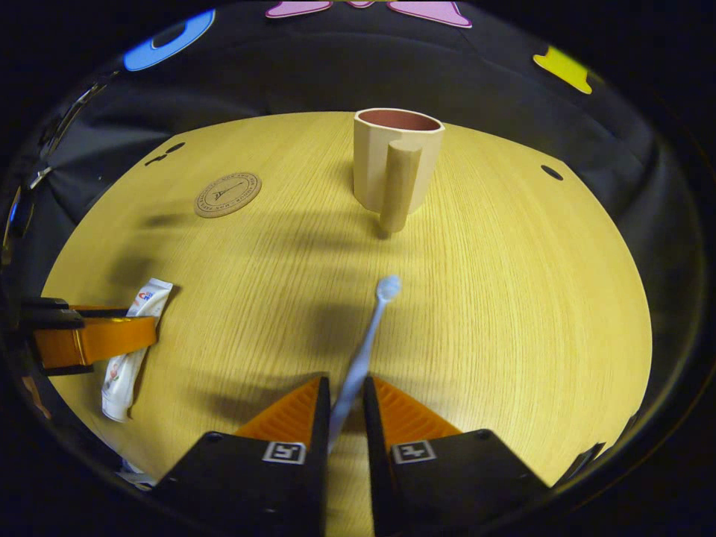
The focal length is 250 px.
Out of the spot at pixel (234, 203) and the cup at pixel (392, 167), closest to the camera is the cup at pixel (392, 167).
The spot at pixel (476, 115) appears at a camera distance of 38.1 cm.
In camera coordinates, the spot at pixel (335, 424) has a depth of 11.4 cm.
Measured from the camera, the spot at pixel (368, 280) is 18.8 cm away.
From the lens, the spot at pixel (400, 353) is about 15.3 cm away.
In camera coordinates, the spot at pixel (438, 196) has a depth of 25.3 cm.
The image puts the spot at pixel (478, 151) at a depth of 34.5 cm.
